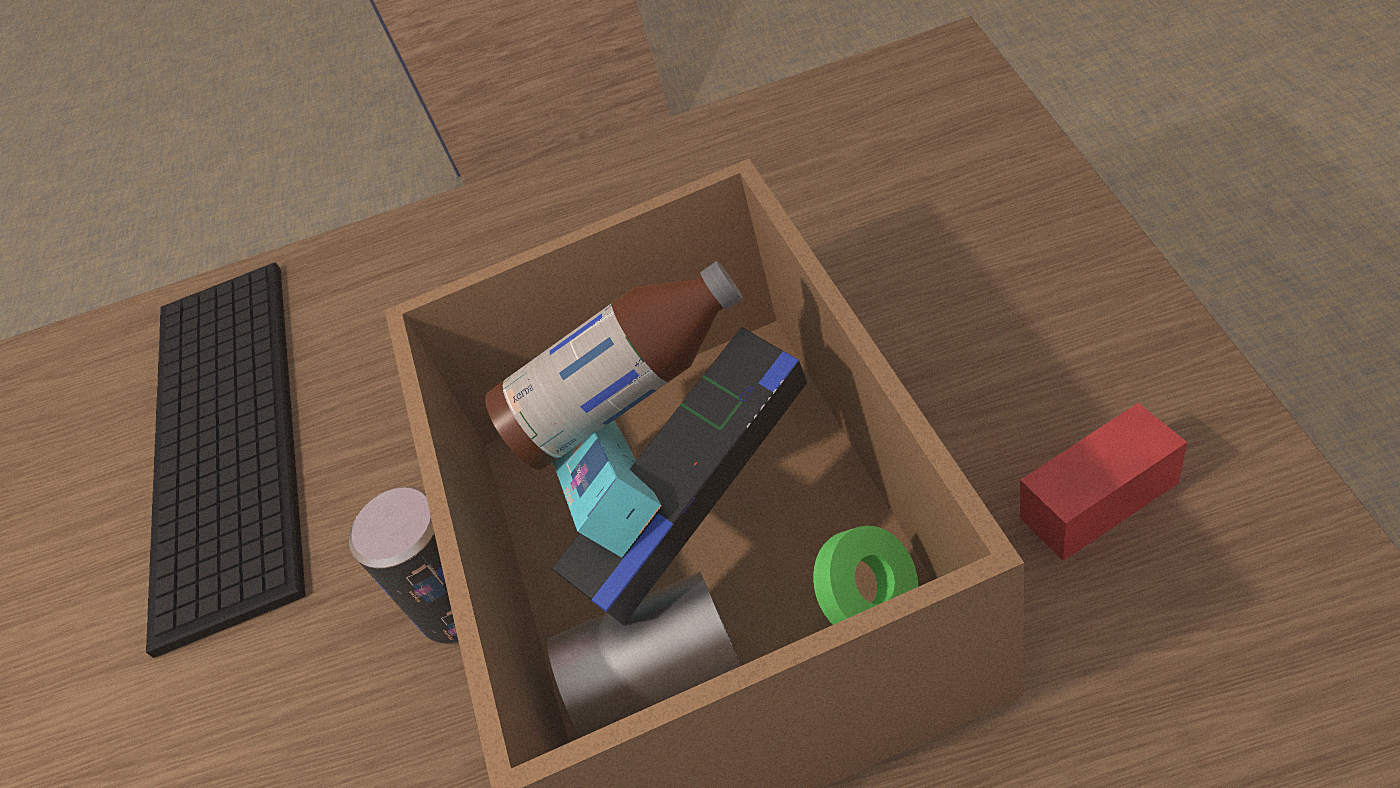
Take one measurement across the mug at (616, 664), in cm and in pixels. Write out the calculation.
Actual size: about 10.9 cm
Edge pixels: (559, 690), (720, 619)
Apparent size = sqrt((720 - 559)^2 + (690 - 619)^2) = 176 px
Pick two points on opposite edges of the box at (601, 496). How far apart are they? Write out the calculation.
Actual size: about 4.8 cm
Edge pixels: (571, 514), (637, 477)
Apparent size = sqrt((637 - 571)^2 + (514 - 477)^2) = 76 px
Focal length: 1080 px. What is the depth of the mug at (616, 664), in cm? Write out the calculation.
Depth = focal length * actual size / apparent size = 1080 * 10.9 / 176 = 66.9 cm
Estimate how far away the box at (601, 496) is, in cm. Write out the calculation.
Depth = focal length * actual size / apparent size = 1080 * 4.8 / 76 = 68.2 cm
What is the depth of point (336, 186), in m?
2.42
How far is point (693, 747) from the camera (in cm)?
58.5
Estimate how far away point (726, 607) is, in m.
0.78
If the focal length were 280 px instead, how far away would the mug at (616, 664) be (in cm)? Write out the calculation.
Depth = focal length * actual size / apparent size = 280 * 10.9 / 176 = 17.3 cm
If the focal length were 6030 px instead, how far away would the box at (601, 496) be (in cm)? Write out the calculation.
Depth = focal length * actual size / apparent size = 6030 * 4.8 / 76 = 380.8 cm
